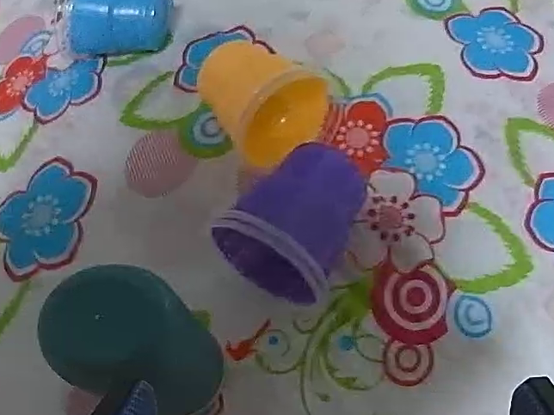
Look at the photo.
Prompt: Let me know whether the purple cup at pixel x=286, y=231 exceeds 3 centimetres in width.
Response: Yes.

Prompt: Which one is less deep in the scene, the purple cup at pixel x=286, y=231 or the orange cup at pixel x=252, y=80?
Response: purple cup

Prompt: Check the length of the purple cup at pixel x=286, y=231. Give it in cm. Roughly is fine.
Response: 9

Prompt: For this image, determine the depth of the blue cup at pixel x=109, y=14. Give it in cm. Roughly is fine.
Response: 36

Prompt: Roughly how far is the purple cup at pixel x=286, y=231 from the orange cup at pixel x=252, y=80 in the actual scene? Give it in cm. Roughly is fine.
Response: 11

